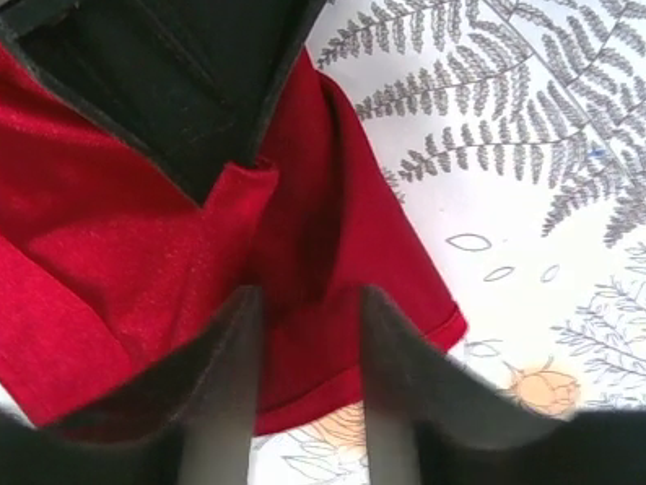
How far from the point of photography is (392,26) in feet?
0.56

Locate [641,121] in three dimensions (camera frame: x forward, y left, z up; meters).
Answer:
(0.177, -0.089, 0.034)

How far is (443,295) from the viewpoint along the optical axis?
19.1 centimetres

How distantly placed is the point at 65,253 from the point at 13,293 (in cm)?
2.8

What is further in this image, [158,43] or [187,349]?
[158,43]

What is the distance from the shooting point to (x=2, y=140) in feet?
0.54

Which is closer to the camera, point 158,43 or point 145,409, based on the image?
point 145,409

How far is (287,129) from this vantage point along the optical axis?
0.17 meters

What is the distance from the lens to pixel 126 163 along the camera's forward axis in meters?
0.17

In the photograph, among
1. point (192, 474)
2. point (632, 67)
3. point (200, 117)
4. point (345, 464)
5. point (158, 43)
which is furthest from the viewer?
point (345, 464)

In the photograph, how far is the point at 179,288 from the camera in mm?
188

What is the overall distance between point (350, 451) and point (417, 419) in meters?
0.14

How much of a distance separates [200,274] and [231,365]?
0.08 meters

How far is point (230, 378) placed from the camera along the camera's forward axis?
0.299 feet

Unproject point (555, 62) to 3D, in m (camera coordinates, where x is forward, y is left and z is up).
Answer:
(0.173, -0.063, 0.049)

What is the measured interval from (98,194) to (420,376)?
0.389ft

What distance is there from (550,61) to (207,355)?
0.418 feet

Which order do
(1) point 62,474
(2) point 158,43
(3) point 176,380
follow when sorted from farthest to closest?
(2) point 158,43, (3) point 176,380, (1) point 62,474

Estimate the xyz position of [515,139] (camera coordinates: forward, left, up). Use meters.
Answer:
(0.179, -0.054, 0.029)

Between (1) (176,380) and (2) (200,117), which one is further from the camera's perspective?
(2) (200,117)

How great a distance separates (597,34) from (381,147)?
65 millimetres

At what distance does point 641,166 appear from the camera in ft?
0.59

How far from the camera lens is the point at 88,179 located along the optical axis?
0.572 feet
